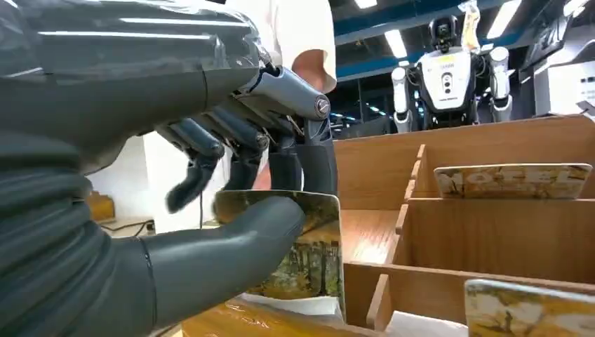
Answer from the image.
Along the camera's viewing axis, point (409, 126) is 1.9m out.
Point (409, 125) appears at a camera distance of 1.9m.
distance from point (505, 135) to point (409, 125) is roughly 1.9m
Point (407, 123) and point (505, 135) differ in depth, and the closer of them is point (505, 135).
